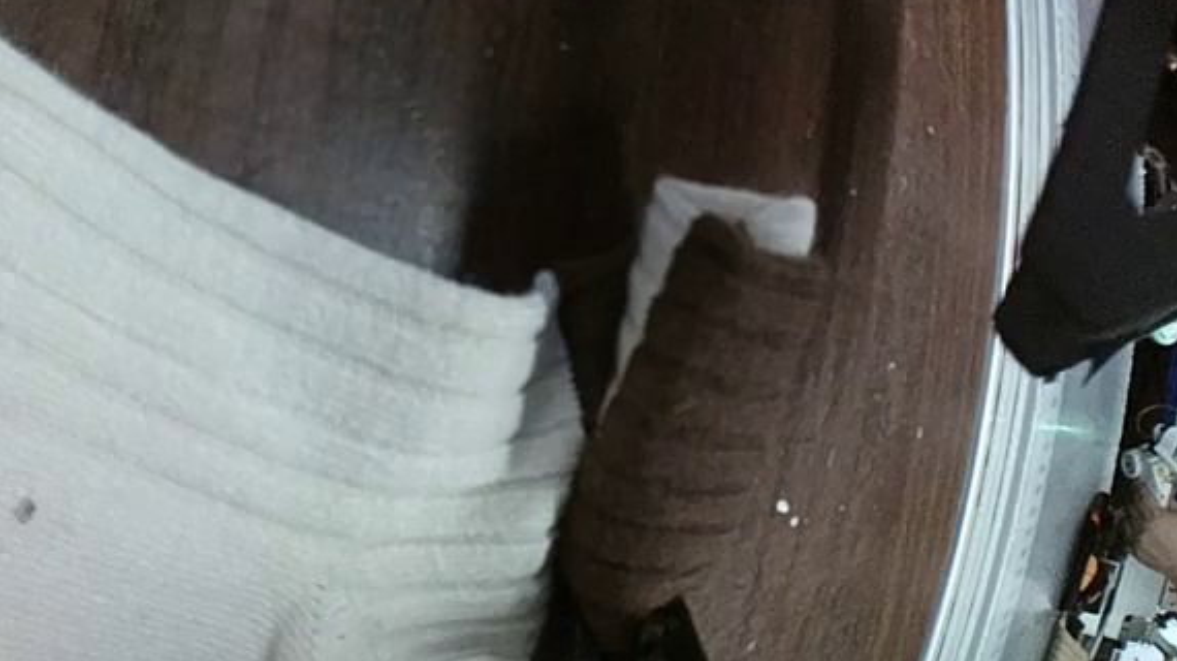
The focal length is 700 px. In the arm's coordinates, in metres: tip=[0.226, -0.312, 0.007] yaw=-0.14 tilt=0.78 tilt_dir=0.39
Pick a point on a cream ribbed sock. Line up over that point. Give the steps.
Cream ribbed sock: at (250, 457)
Where the gripper would land: (584, 600)
Offset right in the image ≈ -0.047 m
Offset up in the image ≈ 0.035 m
Image right, in the arm's axes = (cos(yaw), sin(yaw)) = (cos(-0.14), sin(-0.14)) = (0.990, -0.140)
Image up, in the arm's axes = (-sin(yaw), cos(yaw)) = (0.140, 0.990)
Move = offset right × image right + offset up × image up = -0.047 × (0.990, -0.140) + 0.035 × (0.140, 0.990) = (-0.042, 0.041) m
Goal = tip + move = (0.226, -0.312) + (-0.042, 0.041) = (0.184, -0.271) m
Length of the move = √((-0.042)² + 0.041²) = 0.059 m
Lined up before moving (within 0.02 m)? 0.059 ≥ 0.02, so no
